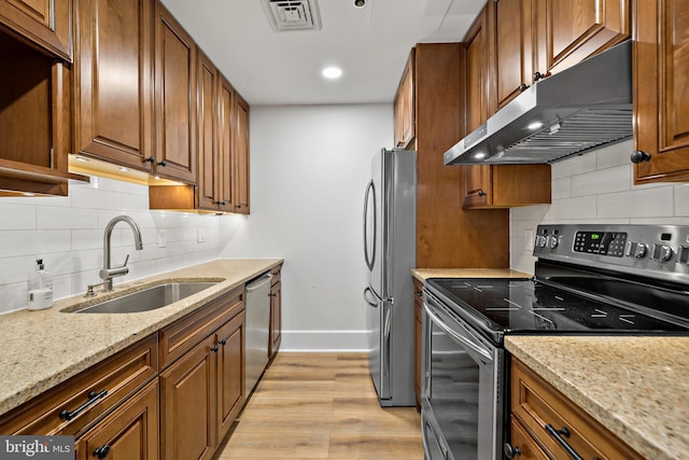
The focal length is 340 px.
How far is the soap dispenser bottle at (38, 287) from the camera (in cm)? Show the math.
Opposite edges: (39, 258), (39, 310)
Real span ≈ 20.5 cm
Apparent span = 310 - 258 = 52 px
Distance from the camera = focal length * real span / apparent span = 340 * 20.5 / 52 = 134.0 cm
